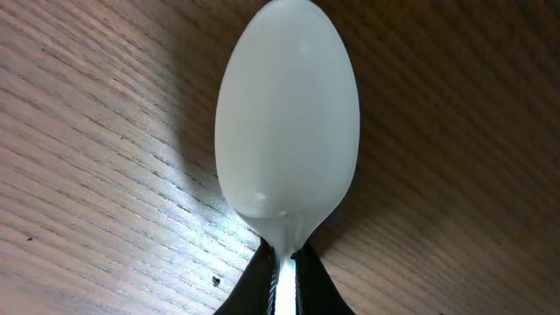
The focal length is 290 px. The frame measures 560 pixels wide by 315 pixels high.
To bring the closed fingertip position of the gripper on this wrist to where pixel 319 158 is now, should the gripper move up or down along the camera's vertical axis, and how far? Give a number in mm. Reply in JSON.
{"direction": "up", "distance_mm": 33}

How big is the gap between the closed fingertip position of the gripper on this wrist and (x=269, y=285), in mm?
26

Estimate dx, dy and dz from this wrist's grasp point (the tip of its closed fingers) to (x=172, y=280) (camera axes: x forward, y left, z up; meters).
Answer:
(0.008, 0.039, -0.011)

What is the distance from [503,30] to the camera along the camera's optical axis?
64 millimetres

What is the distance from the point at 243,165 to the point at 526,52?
7.4 cm

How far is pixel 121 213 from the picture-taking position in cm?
8.9

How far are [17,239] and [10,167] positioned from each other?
0.029 meters

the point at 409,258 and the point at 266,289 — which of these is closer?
the point at 266,289

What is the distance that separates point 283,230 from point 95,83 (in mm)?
64

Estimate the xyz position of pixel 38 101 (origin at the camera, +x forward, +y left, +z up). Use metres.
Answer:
(0.073, 0.063, 0.015)

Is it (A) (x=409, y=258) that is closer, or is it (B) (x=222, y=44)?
(B) (x=222, y=44)

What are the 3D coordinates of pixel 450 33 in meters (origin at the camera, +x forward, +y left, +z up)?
(0.065, -0.039, 0.029)

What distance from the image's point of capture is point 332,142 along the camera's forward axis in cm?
7.4

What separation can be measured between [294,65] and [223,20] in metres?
0.019

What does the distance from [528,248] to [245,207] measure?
95mm

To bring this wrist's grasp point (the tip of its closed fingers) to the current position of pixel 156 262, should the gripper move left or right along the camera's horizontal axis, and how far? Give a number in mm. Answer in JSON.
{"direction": "left", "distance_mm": 43}

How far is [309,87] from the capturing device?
0.224 ft

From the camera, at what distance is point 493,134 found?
0.248 feet

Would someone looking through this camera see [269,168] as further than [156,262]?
No

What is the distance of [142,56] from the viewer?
0.222 feet

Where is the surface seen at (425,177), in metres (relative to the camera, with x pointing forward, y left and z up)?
(0.082, -0.041, -0.006)

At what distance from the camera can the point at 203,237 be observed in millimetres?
93

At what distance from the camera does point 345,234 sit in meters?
0.092

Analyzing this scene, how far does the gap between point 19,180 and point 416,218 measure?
122mm

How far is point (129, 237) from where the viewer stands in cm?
9.4
